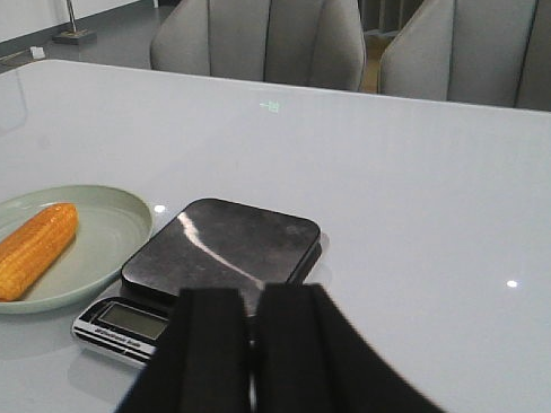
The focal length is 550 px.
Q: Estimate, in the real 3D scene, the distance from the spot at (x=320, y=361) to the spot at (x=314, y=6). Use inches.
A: That's roughly 46.5 in.
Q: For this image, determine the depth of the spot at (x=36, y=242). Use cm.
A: Close to 48.9 cm.
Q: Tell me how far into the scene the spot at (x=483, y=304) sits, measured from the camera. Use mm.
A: Roughly 475 mm.
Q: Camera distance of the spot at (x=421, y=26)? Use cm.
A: It's 108.7 cm away.
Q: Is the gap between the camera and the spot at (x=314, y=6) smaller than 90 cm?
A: nope
